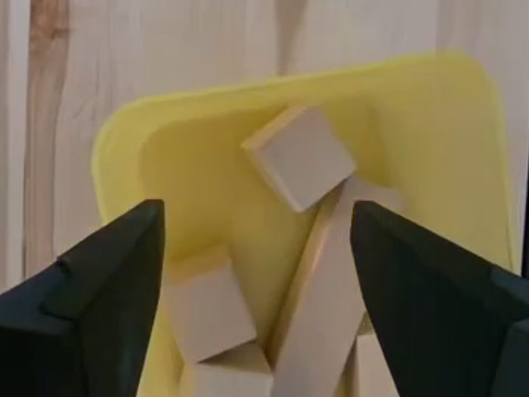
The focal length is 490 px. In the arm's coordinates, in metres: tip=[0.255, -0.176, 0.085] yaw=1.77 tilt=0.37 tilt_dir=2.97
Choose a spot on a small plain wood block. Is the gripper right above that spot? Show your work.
Small plain wood block: pixel (226, 382)
Going straight down, the gripper lands at: (215, 184)
Error right in the picture ≈ 0.000 m
Error up in the picture ≈ -0.069 m
Picture right, in the arm's axes = (cos(yaw), sin(yaw)) = (cos(1.77), sin(1.77)) = (-0.198, 0.980)
Picture up, in the arm's axes = (-sin(yaw), cos(yaw)) = (-0.980, -0.198)
Move = error right * picture right + error up * picture up = 0.000 * (-0.198, 0.980) + (-0.069) * (-0.980, -0.198) = (0.068, 0.014) m
Target = tip + move = (0.255, -0.176) + (0.068, 0.014) = (0.323, -0.162) m
Distance to move = sqrt(0.068^2 + 0.014^2) = 0.069 m
Lined up (within 0.02 m)? 0.069 >= 0.02, so no
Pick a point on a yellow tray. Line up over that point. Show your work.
Yellow tray: pixel (220, 203)
Going straight down, the gripper lands at: (215, 184)
Error right in the picture ≈ 0.002 m
Error up in the picture ≈ -0.007 m
Picture right, in the arm's axes = (cos(yaw), sin(yaw)) = (cos(1.77), sin(1.77)) = (-0.198, 0.980)
Picture up, in the arm's axes = (-sin(yaw), cos(yaw)) = (-0.980, -0.198)
Move = error right * picture right + error up * picture up = 0.002 * (-0.198, 0.980) + (-0.007) * (-0.980, -0.198) = (0.006, 0.003) m
Target = tip + move = (0.255, -0.176) + (0.006, 0.003) = (0.261, -0.173) m
Distance to move = sqrt(0.006^2 + 0.003^2) = 0.007 m
Lined up to begin with (within 0.02 m)? 0.007 < 0.02, so yes
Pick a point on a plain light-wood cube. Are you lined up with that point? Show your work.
Plain light-wood cube: pixel (374, 385)
Going straight down, the gripper lands at: (215, 184)
Error right in the picture ≈ 0.065 m
Error up in the picture ≈ -0.082 m
Picture right, in the arm's axes = (cos(yaw), sin(yaw)) = (cos(1.77), sin(1.77)) = (-0.198, 0.980)
Picture up, in the arm's axes = (-sin(yaw), cos(yaw)) = (-0.980, -0.198)
Move = error right * picture right + error up * picture up = 0.065 * (-0.198, 0.980) + (-0.082) * (-0.980, -0.198) = (0.067, 0.080) m
Target = tip + move = (0.255, -0.176) + (0.067, 0.080) = (0.322, -0.096) m
Distance to move = sqrt(0.067^2 + 0.080^2) = 0.104 m
Lined up (within 0.02 m)? 0.104 >= 0.02, so no
